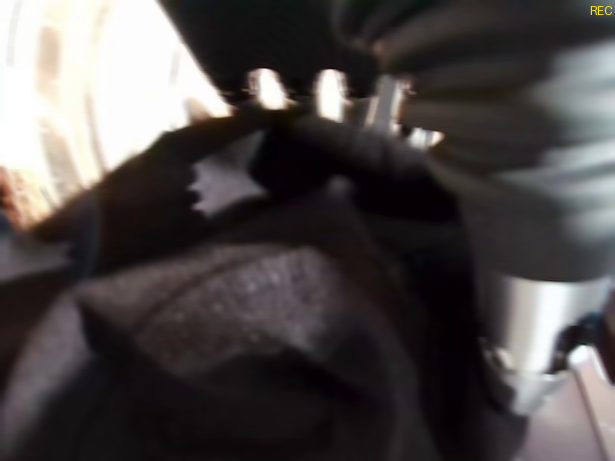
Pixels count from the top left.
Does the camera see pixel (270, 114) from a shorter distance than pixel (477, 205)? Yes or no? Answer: no
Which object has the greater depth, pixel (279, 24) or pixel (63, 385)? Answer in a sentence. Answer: Of pixel (279, 24) and pixel (63, 385), the more distant from the viewpoint is pixel (63, 385).
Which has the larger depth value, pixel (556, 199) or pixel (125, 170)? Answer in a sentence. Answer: Measured from the camera, the farther of pixel (556, 199) and pixel (125, 170) is pixel (125, 170).
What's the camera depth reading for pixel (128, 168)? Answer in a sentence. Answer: Along the camera's viewing axis, pixel (128, 168) is 4.1 inches out.
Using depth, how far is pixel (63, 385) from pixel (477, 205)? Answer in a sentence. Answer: The distance separating pixel (63, 385) and pixel (477, 205) is roughly 5.2 inches.
